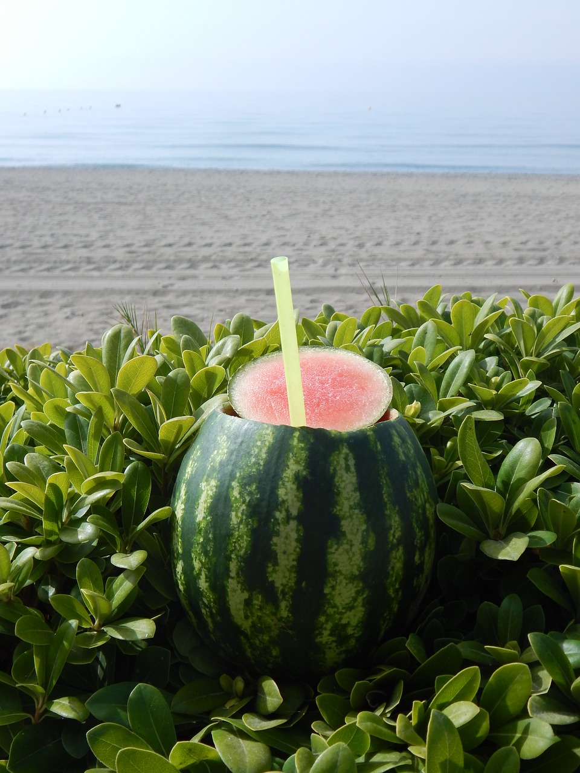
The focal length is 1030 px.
In the real world, how long is the pink watermelon flesh at (323,389)? Reply in plain English.
Answer: Measured along its longest side, the pink watermelon flesh at (323,389) is about 13.3 cm.
In the real world, how wide is the watermelon at (301,538)? Reply in plain English.
Answer: The real-world width of the watermelon at (301,538) is close to 21.1 cm.
Set the gripper width for the green leaf at (135,494): how wide is it? Reply in plain English.
Answer: Measured across, the green leaf at (135,494) comes to 2.4 cm.
Do you know how wide the drinking straw at (289,340) is? Reply in plain English.
Answer: The width of the drinking straw at (289,340) is 1.2 cm.
